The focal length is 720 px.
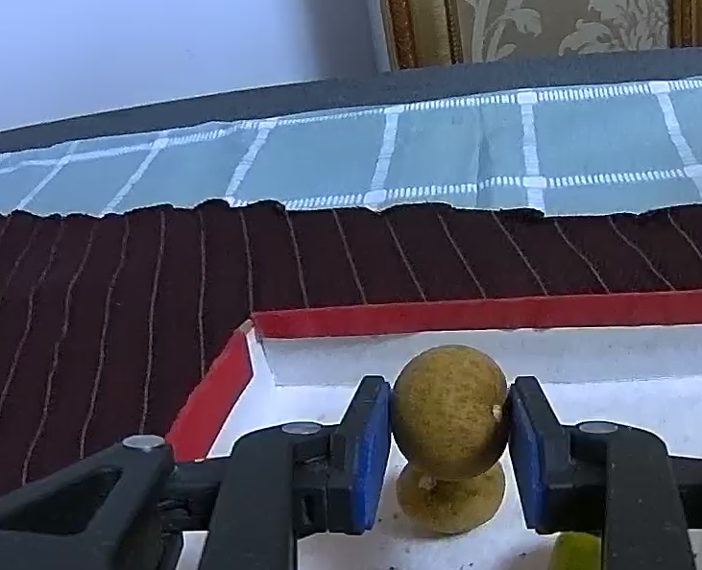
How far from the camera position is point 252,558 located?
0.244 feet

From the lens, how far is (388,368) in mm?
258

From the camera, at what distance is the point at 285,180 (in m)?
0.433

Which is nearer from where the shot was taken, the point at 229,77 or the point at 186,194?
the point at 186,194

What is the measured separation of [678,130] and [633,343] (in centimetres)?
22.2

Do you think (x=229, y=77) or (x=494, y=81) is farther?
(x=229, y=77)

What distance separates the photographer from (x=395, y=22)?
734 millimetres

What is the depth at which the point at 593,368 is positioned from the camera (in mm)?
242

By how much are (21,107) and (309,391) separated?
0.741 meters

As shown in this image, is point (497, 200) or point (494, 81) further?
point (494, 81)

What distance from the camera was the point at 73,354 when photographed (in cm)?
32.0

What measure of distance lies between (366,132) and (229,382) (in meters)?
0.263

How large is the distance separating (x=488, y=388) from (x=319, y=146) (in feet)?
1.122

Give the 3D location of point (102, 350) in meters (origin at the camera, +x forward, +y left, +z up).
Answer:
(0.319, 0.115, -0.031)

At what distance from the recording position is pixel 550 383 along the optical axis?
24.8 centimetres

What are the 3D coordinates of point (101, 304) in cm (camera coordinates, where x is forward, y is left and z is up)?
(34.9, 12.7, -1.1)

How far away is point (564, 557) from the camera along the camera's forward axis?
0.159 meters

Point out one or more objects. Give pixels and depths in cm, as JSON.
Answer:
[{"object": "teal checked cloth", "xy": [504, 151], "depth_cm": 41.5}, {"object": "red-rimmed tray", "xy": [551, 318], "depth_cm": 23.8}, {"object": "green fruit", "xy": [574, 557], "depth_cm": 15.5}, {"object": "brown longan", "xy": [449, 414], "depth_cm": 13.9}]
